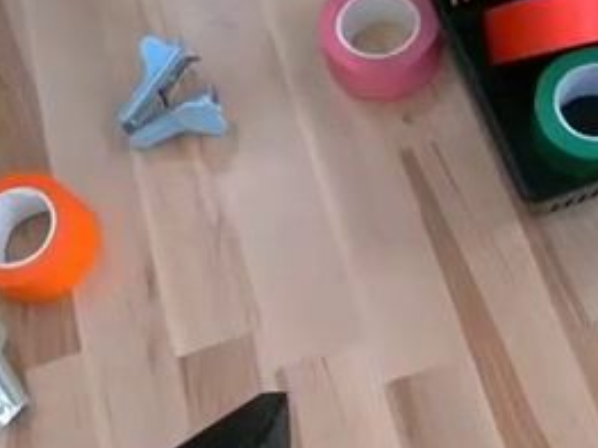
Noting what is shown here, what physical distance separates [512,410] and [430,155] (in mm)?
136

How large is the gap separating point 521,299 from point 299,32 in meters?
0.196

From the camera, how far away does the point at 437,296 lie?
0.344 meters

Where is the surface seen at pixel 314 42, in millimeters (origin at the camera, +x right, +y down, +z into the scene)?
(11, -100, 420)

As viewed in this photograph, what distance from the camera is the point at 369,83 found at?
38.4cm

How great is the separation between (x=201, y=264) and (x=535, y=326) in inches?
6.58

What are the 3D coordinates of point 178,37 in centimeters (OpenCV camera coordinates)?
(-6.6, -10.4, 44.0)

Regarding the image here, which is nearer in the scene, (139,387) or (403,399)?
(403,399)

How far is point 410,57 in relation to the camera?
374 mm

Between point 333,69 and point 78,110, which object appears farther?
point 78,110

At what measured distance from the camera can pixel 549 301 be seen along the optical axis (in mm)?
332

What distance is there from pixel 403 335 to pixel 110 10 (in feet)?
0.864

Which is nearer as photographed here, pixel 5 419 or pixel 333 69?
pixel 5 419

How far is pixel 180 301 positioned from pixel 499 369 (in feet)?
0.521

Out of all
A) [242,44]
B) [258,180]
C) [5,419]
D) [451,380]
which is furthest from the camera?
[242,44]

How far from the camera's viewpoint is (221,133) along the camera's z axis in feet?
1.324

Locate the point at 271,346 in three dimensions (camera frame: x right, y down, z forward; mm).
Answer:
(-12, 59, 352)

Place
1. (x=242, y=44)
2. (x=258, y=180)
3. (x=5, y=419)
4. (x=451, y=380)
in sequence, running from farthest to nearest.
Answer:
(x=242, y=44)
(x=258, y=180)
(x=5, y=419)
(x=451, y=380)

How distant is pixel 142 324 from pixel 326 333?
0.092m

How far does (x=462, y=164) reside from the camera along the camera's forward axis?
1.215ft

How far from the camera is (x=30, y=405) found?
36.5cm

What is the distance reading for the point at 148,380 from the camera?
0.358m

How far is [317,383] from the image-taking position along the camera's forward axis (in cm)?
34.0
